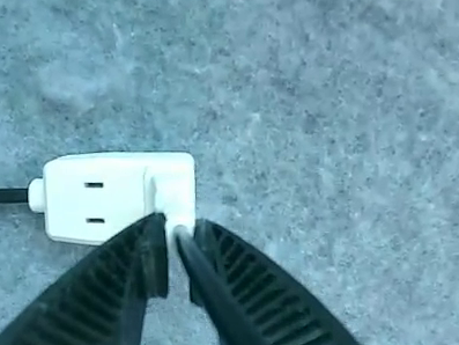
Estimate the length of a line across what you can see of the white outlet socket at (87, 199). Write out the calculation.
Actual size ≈ 5.8 cm
Edge pixels: (29, 203), (194, 192)
Apparent size = √((194 − 29)² + (203 − 192)²) = 165 px
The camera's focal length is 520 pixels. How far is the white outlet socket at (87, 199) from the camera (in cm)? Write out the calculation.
Depth = focal length × actual size / apparent size = 520 × 5.8 / 165 = 18.3 cm
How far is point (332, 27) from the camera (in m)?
0.18
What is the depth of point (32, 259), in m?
0.19
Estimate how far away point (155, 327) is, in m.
0.19
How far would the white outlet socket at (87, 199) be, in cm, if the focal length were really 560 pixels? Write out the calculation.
Depth = focal length × actual size / apparent size = 560 × 5.8 / 165 = 19.7 cm
